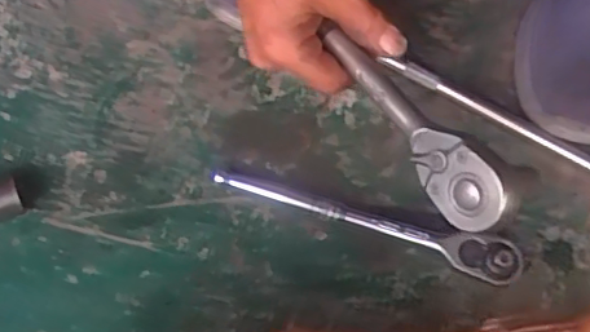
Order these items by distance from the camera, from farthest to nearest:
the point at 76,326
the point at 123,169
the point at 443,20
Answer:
1. the point at 443,20
2. the point at 123,169
3. the point at 76,326

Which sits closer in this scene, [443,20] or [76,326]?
[76,326]

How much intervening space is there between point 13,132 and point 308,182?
20.2 cm

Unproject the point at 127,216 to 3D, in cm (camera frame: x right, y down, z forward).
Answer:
(-10.9, 3.3, 48.6)

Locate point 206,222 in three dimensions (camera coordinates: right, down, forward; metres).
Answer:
(-0.057, 0.037, 0.488)

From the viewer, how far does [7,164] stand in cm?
48.3

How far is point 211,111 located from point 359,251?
13.7 centimetres

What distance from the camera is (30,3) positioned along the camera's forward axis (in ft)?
1.765

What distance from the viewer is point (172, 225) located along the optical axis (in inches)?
19.17

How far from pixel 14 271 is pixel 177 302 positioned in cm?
10.3

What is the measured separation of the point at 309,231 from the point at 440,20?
0.618 ft

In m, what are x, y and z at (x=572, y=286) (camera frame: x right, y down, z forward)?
(0.173, 0.075, 0.493)

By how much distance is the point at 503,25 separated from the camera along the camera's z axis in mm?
575

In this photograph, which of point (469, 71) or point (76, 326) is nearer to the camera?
point (76, 326)

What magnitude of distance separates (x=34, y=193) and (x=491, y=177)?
280 mm

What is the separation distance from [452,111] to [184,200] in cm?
20.1

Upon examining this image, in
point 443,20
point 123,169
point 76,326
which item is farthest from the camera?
point 443,20

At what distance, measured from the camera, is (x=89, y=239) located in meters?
0.477

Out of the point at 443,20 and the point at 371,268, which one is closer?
the point at 371,268

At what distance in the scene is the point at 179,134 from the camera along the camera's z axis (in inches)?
20.17

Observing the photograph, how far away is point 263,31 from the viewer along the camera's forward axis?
43.7 centimetres

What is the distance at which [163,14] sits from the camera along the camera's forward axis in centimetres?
54.4

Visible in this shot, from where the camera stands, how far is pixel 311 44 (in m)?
0.437
